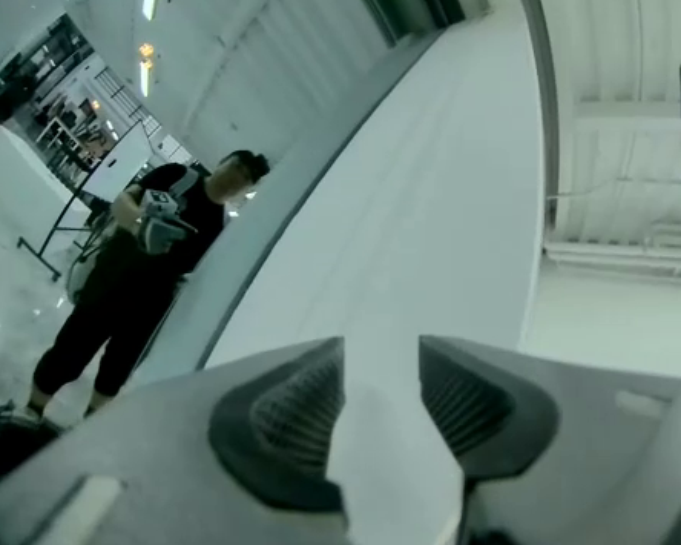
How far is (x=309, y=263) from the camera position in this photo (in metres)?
0.296

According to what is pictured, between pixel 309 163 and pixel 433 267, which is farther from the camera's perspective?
pixel 309 163

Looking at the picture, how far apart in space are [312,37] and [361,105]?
150.6cm

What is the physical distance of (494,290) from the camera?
149 millimetres

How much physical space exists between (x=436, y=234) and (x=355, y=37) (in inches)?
70.33

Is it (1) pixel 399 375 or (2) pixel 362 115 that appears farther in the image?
(2) pixel 362 115

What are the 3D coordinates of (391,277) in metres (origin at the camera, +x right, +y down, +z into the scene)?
(0.047, 0.005, 0.210)

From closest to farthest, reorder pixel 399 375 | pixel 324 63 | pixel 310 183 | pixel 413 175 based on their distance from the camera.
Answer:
pixel 399 375
pixel 413 175
pixel 310 183
pixel 324 63

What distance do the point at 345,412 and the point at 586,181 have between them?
2.184 meters

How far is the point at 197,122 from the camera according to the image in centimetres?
293.9

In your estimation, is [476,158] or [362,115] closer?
[476,158]

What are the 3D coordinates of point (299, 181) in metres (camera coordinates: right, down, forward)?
(-0.088, -0.184, 0.452)

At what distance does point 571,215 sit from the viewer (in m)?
1.428

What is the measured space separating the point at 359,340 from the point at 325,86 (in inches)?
85.75

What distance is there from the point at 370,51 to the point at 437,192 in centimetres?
169.2

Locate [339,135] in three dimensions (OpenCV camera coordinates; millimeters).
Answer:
(-8, -307, 465)

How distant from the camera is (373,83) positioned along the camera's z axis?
1.844 ft

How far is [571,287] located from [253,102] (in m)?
3.903

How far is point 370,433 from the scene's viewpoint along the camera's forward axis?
15.7 centimetres

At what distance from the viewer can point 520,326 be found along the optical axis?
129 mm

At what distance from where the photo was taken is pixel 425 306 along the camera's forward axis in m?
0.178

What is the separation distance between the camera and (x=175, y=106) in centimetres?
271.4

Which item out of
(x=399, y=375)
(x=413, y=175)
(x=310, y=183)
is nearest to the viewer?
(x=399, y=375)
